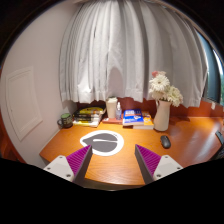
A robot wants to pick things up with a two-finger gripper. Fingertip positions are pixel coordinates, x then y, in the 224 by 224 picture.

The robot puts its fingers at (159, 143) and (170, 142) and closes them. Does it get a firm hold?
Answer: Yes

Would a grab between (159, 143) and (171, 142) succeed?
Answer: Yes

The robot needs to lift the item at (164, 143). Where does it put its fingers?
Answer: [[160, 145], [171, 145]]

